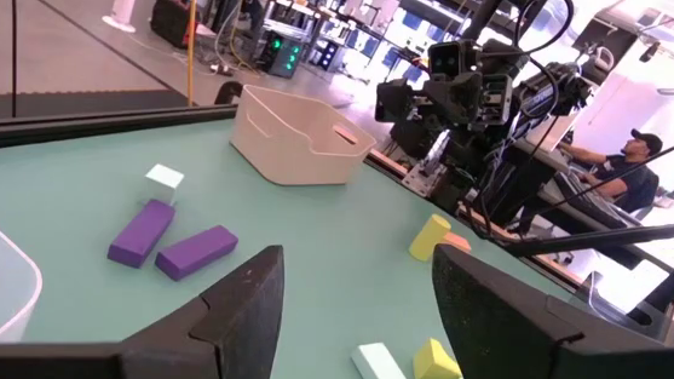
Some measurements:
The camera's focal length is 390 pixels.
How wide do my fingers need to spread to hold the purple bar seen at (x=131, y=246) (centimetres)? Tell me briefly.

The purple bar seen at (x=131, y=246) measures 2.7 cm across.

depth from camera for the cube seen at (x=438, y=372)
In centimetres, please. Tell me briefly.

The depth of the cube seen at (x=438, y=372) is 32.0 cm.

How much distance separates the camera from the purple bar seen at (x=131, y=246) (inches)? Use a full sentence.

Relative to the camera, the purple bar seen at (x=131, y=246) sits at a depth of 11.4 in.

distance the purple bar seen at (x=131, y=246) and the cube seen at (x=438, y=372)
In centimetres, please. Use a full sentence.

Measured in 3D, the distance from the purple bar seen at (x=131, y=246) to the cube seen at (x=438, y=372) is 26.2 cm.

